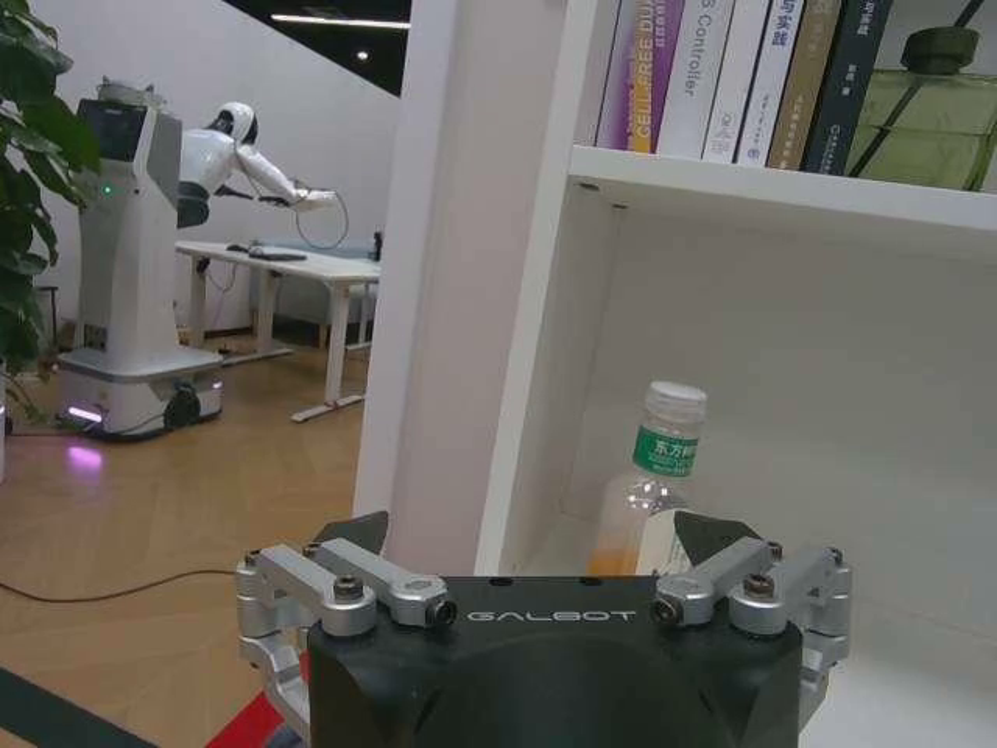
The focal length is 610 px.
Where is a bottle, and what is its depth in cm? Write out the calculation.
Position in the image: (651, 490)
Edges: (618, 475), (688, 490)
Apparent size = sqrt((688 - 618)**2 + (490 - 475)**2) = 72 px
Real size ~ 4.9 cm
Depth = focal length * real size / apparent size = 610 * 4.9 / 72 = 41.5 cm
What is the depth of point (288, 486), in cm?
230.3
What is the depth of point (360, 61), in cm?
555.1
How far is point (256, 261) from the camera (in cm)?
312.0
